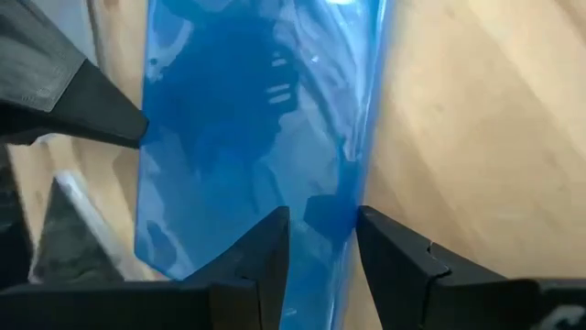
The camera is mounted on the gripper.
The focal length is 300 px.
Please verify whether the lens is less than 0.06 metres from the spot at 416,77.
No.

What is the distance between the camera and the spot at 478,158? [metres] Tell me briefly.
0.095 metres, roughly.

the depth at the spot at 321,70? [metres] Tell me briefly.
0.117 metres, roughly.

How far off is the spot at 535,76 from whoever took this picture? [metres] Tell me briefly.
Looks like 0.087 metres.

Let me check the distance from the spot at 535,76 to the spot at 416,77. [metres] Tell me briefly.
0.034 metres

